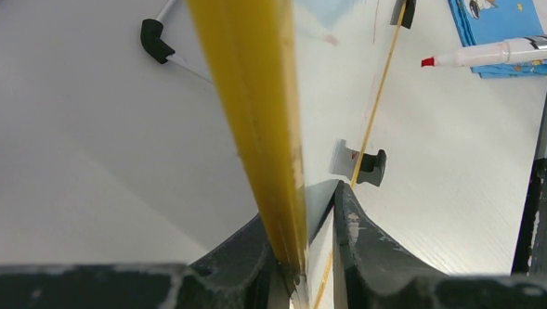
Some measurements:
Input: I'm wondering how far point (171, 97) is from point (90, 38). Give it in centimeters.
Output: roughly 5.0 cm
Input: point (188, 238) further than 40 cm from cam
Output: no
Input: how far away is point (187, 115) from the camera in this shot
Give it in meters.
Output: 0.234 m, roughly.
